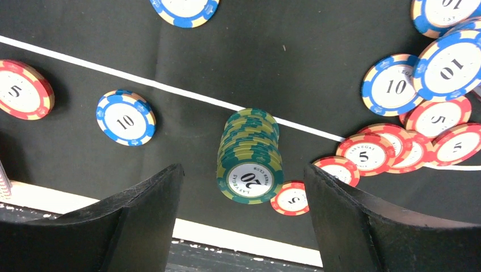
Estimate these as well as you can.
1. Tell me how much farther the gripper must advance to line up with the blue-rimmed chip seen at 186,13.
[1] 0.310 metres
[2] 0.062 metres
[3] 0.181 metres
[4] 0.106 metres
[2]
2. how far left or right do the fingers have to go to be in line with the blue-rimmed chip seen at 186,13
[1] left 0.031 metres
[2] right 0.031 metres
[1]
